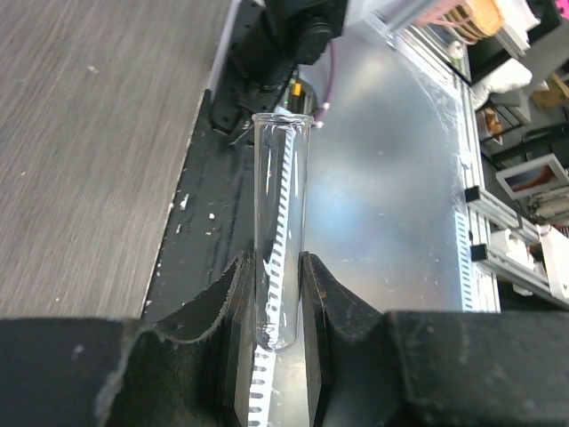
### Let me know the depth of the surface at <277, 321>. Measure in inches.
5.7 inches

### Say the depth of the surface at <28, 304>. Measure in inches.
9.0 inches

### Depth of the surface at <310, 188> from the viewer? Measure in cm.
41.6 centimeters

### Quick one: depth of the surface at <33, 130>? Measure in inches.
10.2 inches

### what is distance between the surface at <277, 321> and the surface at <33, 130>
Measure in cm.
24.2 centimeters

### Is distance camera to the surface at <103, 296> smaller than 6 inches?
no

